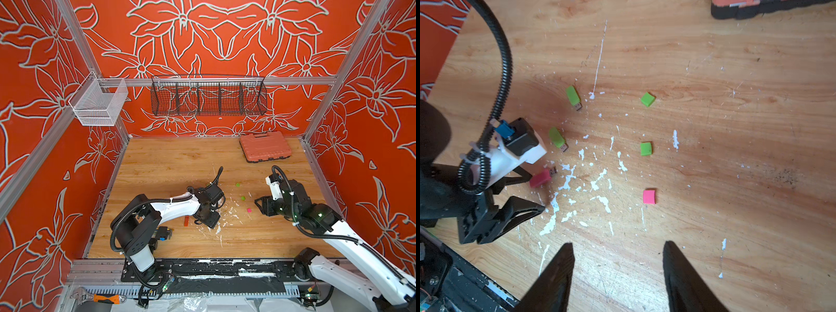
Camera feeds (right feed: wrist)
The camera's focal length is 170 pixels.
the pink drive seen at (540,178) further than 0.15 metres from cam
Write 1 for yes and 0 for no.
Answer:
1
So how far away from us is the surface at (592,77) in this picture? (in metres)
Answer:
Approximately 0.340 metres
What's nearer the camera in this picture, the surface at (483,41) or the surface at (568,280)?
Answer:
The surface at (568,280)
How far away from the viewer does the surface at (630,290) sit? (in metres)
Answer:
Approximately 0.238 metres
